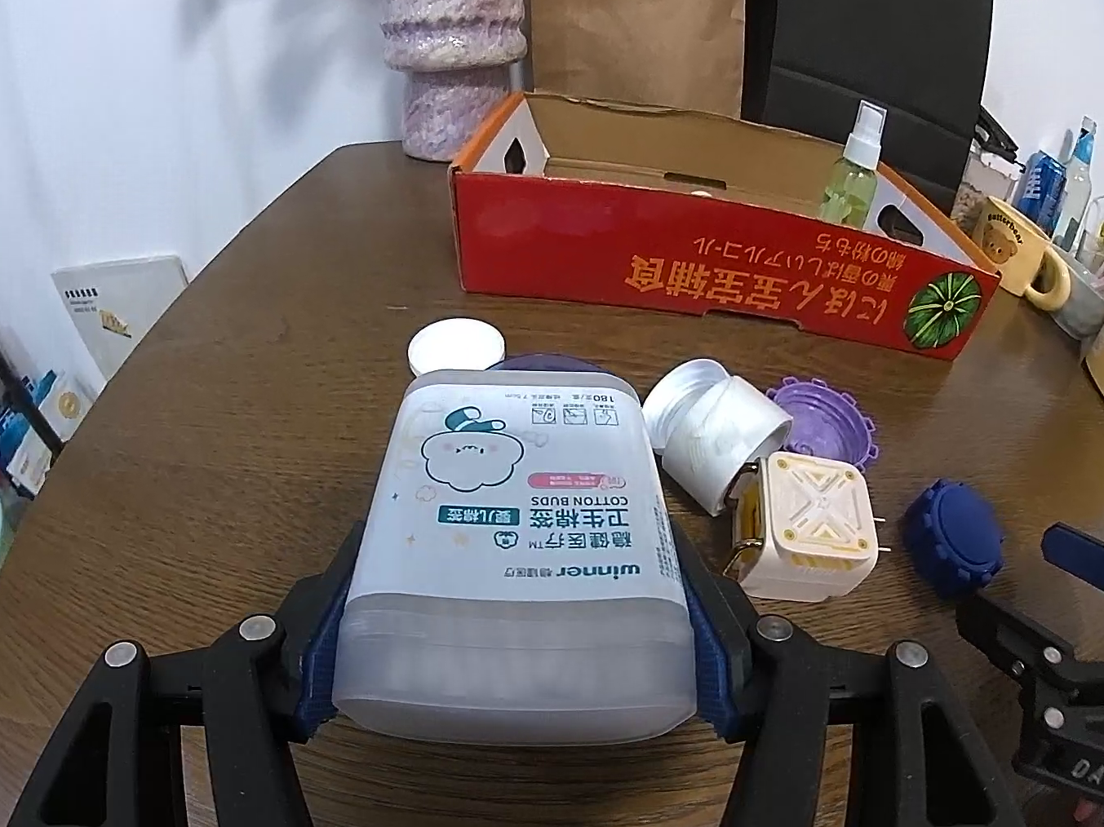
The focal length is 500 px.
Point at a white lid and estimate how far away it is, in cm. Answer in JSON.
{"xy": [452, 342], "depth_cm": 21.3}
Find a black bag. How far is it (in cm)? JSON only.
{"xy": [846, 40], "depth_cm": 28.2}
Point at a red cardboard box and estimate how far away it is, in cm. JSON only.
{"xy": [592, 201], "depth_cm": 21.4}
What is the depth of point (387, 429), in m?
0.199
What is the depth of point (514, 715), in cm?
6.6
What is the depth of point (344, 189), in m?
0.389
